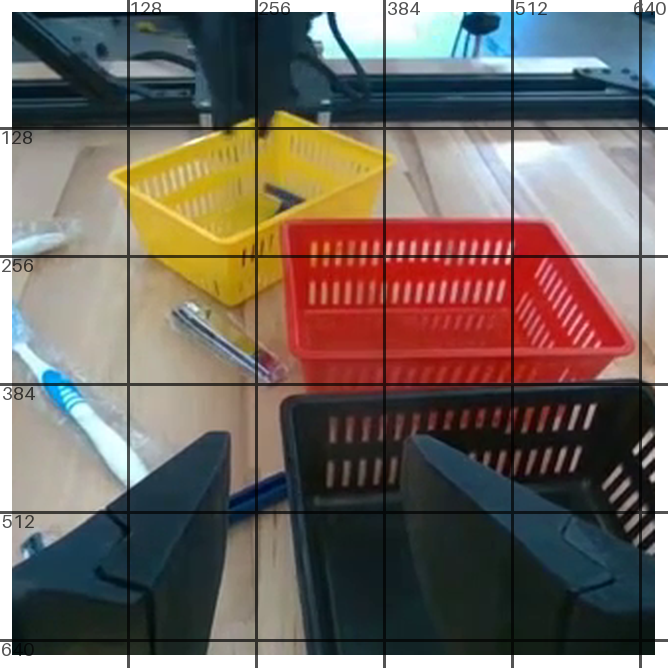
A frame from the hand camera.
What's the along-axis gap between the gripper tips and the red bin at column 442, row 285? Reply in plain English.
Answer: Approx. 266 millimetres.
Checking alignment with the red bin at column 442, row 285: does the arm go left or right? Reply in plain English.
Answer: Right, I think.
